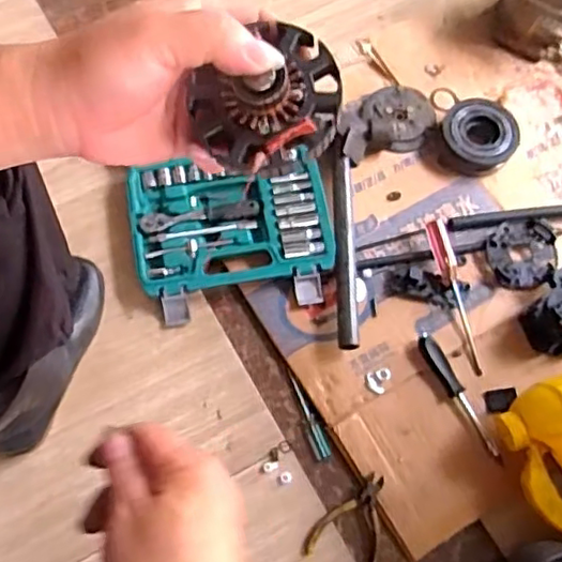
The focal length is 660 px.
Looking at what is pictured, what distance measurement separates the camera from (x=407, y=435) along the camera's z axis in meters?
0.78

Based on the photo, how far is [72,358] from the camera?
29.28 inches

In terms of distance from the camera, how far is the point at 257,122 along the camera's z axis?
33.0 cm

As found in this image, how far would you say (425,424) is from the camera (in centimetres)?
78.3

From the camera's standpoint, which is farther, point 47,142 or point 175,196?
point 175,196

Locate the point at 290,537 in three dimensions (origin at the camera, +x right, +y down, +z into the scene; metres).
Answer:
(0.009, 0.293, 0.739)

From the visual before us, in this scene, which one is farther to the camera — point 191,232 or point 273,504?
point 191,232

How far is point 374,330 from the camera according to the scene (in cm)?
82.5

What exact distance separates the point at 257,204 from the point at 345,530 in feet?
1.35

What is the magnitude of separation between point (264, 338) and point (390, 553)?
28.7 centimetres

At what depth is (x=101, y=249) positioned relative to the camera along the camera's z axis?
0.85 meters

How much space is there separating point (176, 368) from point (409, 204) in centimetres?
38.4

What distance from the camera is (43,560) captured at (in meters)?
0.71

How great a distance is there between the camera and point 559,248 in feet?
2.92

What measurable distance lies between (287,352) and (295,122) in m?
0.51

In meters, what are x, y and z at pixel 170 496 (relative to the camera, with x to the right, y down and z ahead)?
(-0.052, 0.101, 0.301)

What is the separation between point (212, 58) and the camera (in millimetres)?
300

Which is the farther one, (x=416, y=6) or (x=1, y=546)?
(x=416, y=6)

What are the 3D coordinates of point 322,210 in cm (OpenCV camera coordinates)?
(5.2, -9.0, 85.5)

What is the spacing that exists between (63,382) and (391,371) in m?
0.39

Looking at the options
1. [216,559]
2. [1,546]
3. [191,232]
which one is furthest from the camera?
[191,232]

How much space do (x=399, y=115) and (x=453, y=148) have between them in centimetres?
8.9

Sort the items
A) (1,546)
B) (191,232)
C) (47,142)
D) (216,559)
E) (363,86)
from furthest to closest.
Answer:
(363,86)
(191,232)
(1,546)
(47,142)
(216,559)
